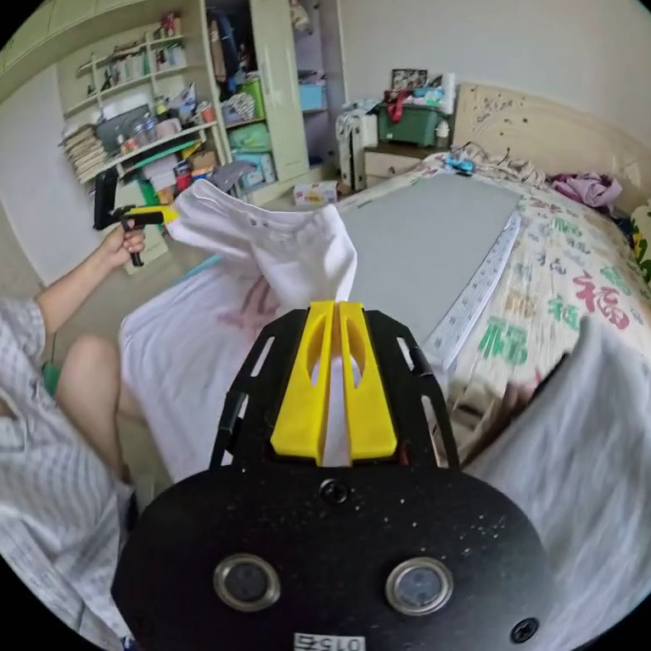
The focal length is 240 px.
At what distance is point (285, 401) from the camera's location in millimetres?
73

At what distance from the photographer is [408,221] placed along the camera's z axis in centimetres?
71.1

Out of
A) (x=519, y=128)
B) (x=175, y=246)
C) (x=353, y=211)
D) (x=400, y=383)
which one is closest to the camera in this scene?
(x=400, y=383)

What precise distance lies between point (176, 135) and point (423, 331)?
2325 millimetres

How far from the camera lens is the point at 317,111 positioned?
2174mm

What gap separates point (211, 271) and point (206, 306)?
0.149m

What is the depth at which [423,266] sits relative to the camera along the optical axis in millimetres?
541

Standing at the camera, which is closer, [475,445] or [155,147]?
[475,445]

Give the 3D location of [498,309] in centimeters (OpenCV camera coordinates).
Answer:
(37.3, -3.0, 43.4)

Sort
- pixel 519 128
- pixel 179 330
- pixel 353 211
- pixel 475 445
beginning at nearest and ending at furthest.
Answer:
pixel 475 445, pixel 179 330, pixel 353 211, pixel 519 128

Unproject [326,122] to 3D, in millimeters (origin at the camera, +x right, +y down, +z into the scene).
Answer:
(-25, -2507, 2332)

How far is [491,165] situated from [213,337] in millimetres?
1821

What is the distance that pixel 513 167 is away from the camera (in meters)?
1.075

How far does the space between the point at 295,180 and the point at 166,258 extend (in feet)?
5.425

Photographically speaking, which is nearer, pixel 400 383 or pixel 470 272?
pixel 400 383

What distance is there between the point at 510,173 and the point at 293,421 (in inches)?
72.95

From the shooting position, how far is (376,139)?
174.3cm

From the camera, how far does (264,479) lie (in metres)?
0.050

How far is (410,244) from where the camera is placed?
61.3 centimetres

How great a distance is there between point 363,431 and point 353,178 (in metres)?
2.459

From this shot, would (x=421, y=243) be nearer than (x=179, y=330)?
No

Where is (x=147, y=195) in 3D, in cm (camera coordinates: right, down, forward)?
(-165.7, -114.7, 165.0)

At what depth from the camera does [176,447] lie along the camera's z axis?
0.326 meters
